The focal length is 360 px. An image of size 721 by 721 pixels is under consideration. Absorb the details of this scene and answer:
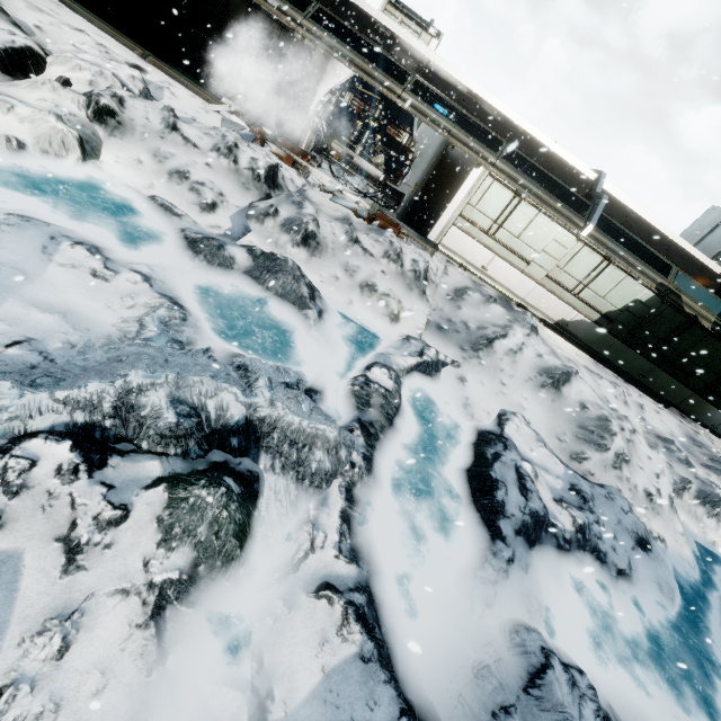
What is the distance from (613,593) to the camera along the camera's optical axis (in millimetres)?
6281

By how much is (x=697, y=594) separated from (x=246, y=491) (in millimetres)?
10345

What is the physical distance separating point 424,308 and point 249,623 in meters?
8.24

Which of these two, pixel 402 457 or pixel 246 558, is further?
pixel 402 457

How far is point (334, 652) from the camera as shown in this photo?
11.1 feet

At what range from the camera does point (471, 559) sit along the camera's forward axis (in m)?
5.24

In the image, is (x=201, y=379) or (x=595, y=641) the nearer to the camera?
(x=201, y=379)

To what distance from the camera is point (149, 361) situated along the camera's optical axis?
425cm

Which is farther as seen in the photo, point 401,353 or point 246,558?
point 401,353

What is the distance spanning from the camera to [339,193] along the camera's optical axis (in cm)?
1107

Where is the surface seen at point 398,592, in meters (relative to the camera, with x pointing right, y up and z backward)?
(0.47, -2.86, -4.46)

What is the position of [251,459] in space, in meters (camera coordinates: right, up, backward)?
(-1.31, -1.19, -4.35)

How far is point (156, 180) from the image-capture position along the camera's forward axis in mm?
7766

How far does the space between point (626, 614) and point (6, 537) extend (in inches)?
335

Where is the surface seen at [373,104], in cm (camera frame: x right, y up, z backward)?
(65, 1277, -1797)

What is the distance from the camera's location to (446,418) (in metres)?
7.61

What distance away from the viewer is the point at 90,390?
3.58m

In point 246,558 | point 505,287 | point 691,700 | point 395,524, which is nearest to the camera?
point 246,558

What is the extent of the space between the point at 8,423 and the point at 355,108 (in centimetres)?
2036

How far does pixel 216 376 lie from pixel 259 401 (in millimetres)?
629

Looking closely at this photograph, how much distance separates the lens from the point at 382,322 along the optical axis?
871 cm

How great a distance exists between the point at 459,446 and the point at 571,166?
11900 mm

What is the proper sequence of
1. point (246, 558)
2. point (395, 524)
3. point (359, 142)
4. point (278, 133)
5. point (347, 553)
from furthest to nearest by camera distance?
point (359, 142)
point (278, 133)
point (395, 524)
point (347, 553)
point (246, 558)
